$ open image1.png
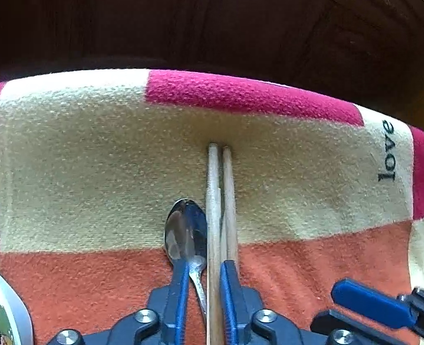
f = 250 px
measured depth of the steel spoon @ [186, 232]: 13.9 cm
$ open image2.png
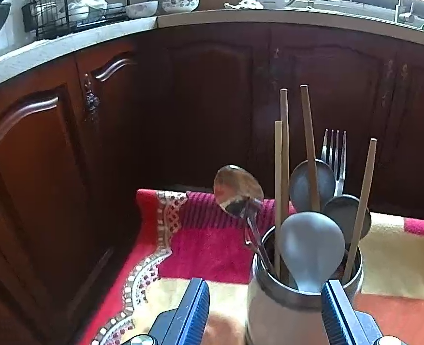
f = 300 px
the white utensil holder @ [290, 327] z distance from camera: 19.4 cm
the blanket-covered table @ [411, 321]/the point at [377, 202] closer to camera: The blanket-covered table @ [411, 321]
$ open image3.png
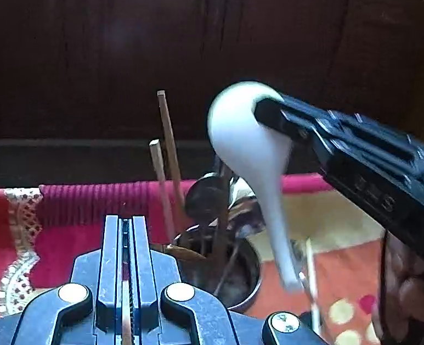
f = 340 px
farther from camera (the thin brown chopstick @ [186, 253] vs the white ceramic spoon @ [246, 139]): The thin brown chopstick
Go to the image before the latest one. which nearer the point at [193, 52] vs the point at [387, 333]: The point at [387, 333]
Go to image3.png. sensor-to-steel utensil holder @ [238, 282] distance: 29.2 cm
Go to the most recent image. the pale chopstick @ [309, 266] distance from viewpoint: 42.6 cm
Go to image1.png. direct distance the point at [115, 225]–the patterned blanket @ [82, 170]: 3.7 cm
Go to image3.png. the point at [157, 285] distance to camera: 9.2 cm
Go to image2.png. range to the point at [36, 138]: 61.5 cm
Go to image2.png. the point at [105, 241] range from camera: 91.7 cm
